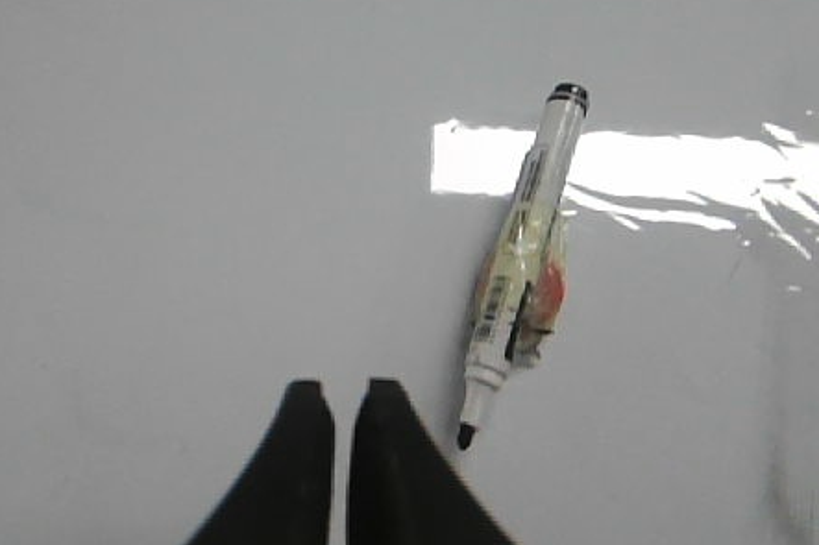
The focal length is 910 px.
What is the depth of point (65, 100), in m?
0.367
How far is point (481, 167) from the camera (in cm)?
35.7
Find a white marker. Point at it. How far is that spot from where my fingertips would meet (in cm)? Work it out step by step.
Where the fingertips would meet: at (343, 445), depth ≈ 11.6 cm
White marker: at (520, 289), depth ≈ 30.7 cm
Ahead = object depth − fingertip depth = 30.7 − 11.6 = 19.1 cm
Right of the fingertips ≈ 5.9 cm
Down from the fingertips ≈ 0.2 cm
Total distance = √(ahead² + right² + down²) = √(19.1² + 5.9² + 0.2²) = 20.0 cm
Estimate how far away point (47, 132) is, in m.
0.360
